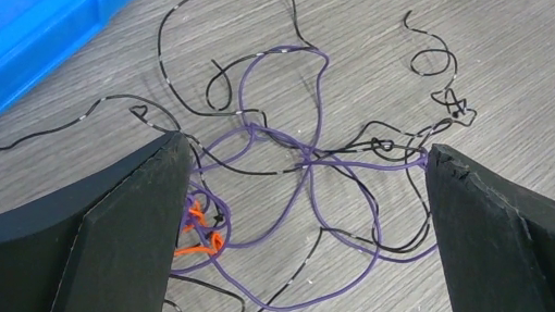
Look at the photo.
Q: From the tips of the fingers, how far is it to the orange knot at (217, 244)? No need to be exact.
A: 13 cm
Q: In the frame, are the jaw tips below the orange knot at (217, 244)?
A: no
